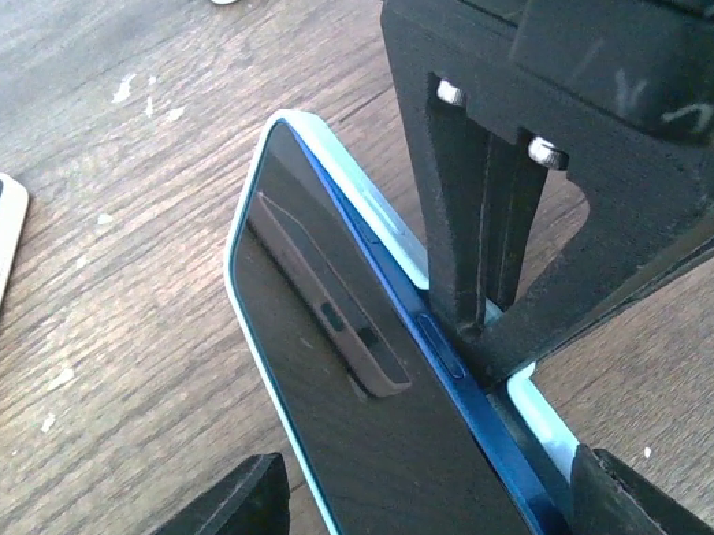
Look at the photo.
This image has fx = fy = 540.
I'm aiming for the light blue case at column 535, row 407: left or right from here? To center on the light blue case at column 535, row 407, the arm must translate right.
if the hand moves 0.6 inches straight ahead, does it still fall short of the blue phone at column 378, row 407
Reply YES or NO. YES.
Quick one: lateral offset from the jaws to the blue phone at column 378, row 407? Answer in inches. The left-right offset of the blue phone at column 378, row 407 with respect to the end effector is 0.5 inches left.
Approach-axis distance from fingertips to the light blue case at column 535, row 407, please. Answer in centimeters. To be level with the light blue case at column 535, row 407, the gripper must still advance 1.6 centimeters.
